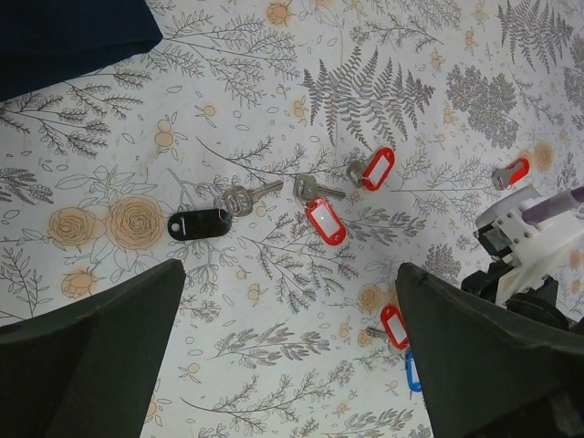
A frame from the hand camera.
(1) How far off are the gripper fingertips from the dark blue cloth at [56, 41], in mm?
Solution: About 202 mm
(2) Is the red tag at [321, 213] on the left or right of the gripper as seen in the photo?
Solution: Right
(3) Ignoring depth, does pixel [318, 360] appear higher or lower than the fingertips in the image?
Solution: Lower
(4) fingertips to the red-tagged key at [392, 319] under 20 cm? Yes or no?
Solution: No
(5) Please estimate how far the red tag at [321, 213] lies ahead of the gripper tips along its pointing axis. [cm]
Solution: About 12.8 cm
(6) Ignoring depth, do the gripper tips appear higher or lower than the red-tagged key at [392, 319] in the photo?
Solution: Higher
